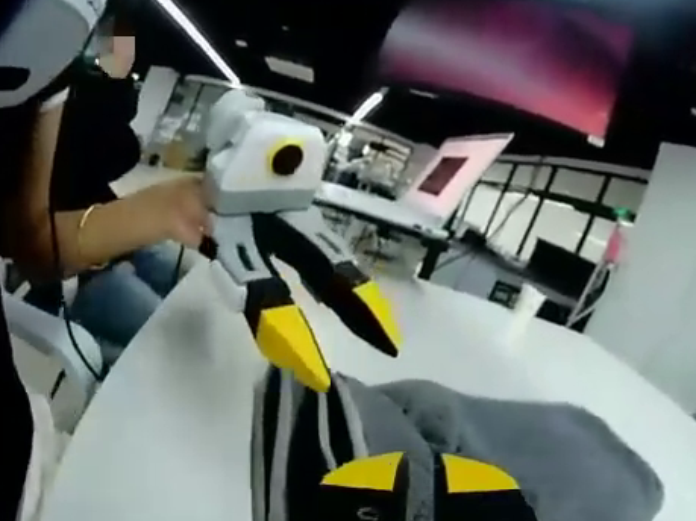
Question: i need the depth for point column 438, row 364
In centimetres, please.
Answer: Depth: 35.5 centimetres.

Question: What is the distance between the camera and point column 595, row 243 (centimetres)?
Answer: Estimated at 290.7 centimetres.

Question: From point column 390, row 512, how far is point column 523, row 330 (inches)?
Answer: About 27.6 inches apart.

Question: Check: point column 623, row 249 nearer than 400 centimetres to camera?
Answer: Yes.

